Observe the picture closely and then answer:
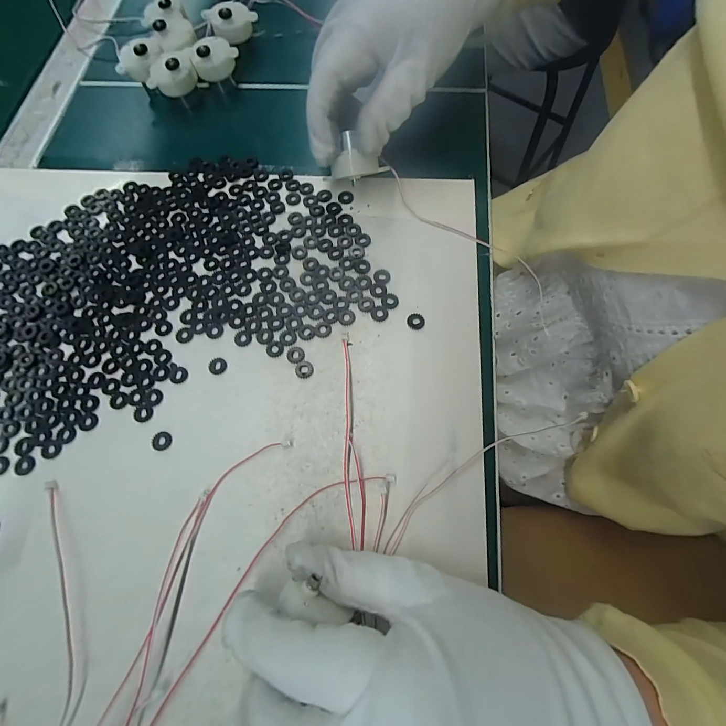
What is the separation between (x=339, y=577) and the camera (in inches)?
5.98

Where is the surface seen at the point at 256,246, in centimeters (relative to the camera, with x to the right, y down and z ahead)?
(-7.3, -8.0, 24.0)

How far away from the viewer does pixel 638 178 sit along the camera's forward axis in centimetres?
17.6

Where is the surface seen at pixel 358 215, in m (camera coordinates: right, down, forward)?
(-0.003, -0.103, 0.245)

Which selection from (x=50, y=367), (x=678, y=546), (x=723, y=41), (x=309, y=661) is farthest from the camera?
(x=678, y=546)

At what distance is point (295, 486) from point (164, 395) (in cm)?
9.6

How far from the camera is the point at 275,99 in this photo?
0.976ft

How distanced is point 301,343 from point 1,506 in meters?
0.183

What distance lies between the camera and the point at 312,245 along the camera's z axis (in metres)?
0.239

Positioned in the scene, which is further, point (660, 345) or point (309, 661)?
point (660, 345)

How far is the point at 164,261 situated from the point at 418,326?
17.7cm

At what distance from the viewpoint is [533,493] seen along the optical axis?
1.097 feet

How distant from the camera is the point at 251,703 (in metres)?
0.132

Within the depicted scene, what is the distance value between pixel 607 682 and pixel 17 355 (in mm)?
340

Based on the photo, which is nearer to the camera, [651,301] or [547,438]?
[651,301]

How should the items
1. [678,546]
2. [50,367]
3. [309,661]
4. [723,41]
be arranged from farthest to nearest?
[678,546]
[50,367]
[723,41]
[309,661]

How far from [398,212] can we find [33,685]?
1.065 ft

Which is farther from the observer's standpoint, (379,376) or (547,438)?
(547,438)

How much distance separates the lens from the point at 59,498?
0.192m

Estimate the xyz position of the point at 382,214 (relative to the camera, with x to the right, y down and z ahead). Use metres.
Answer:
(0.013, -0.103, 0.245)

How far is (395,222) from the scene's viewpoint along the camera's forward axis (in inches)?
9.56

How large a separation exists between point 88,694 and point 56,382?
0.529 feet

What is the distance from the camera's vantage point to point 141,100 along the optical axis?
0.991 ft
